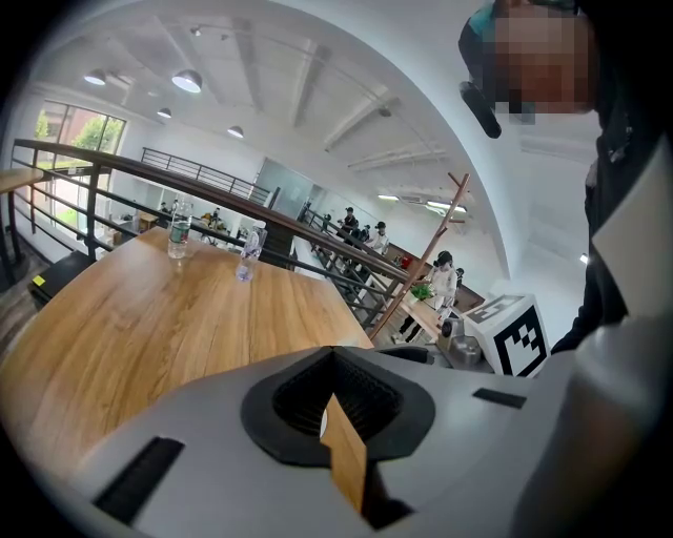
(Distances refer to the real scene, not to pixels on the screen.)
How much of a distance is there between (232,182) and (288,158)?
6.587 ft

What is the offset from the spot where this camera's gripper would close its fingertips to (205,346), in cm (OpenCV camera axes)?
(-28.3, 11.0, 15.6)

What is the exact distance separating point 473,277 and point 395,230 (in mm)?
3015

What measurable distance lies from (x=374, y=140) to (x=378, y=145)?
0.192m

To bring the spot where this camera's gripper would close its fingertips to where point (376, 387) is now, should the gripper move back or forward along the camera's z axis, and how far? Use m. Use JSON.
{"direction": "back", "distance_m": 0.047}

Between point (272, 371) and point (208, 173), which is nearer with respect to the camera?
point (272, 371)

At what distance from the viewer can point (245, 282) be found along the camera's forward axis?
53.6cm

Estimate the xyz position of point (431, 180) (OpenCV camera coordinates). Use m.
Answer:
(2.497, -2.310, 3.361)

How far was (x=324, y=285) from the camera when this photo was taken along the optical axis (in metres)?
0.869

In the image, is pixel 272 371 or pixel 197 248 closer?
pixel 272 371

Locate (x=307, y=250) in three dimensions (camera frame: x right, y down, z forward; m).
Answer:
(-0.635, -0.475, 3.765)

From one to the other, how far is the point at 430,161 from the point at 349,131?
7.353ft

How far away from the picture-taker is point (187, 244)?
51.5 centimetres

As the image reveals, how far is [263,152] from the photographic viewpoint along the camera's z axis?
425.1 cm

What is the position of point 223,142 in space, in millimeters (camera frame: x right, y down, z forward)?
(-3572, -4153, 3666)

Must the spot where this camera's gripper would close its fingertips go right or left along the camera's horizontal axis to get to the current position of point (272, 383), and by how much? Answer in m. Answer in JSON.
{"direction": "left", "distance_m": 0.035}

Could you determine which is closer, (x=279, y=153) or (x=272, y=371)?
(x=272, y=371)

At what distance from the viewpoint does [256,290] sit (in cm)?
52.9

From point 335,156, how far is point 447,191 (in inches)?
147.77

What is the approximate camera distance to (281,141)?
413.4cm

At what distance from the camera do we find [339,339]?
1.716 feet

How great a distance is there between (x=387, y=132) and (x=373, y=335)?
13.533ft

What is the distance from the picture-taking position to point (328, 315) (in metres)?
0.623

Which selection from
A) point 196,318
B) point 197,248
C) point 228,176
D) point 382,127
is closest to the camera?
point 196,318

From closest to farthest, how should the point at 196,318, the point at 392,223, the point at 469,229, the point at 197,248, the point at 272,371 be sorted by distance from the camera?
1. the point at 272,371
2. the point at 196,318
3. the point at 197,248
4. the point at 469,229
5. the point at 392,223

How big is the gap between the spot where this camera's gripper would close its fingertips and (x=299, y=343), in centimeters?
36.7

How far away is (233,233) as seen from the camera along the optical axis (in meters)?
4.512
